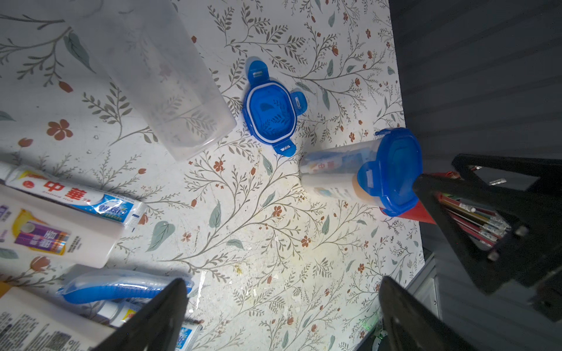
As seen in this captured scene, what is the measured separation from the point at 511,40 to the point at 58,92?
0.68 metres

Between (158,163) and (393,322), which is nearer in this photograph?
(393,322)

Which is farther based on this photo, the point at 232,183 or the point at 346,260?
the point at 346,260

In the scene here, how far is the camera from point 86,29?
0.601ft

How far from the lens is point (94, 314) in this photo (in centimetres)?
18.9

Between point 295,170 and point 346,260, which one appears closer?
point 295,170

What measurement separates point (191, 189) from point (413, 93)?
1.875ft

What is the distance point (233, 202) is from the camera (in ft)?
0.85

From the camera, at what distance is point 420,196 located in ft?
0.52

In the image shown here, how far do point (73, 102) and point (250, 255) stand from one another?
0.24m

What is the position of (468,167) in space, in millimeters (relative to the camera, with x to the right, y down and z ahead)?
(192, -8, 200)

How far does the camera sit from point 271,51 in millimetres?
289

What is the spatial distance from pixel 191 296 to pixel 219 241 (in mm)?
65

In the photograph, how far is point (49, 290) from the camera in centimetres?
17.3

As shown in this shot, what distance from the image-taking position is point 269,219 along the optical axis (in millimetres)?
289

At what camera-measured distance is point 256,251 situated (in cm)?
27.8

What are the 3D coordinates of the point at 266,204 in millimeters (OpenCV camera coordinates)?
(-19, 39, 287)
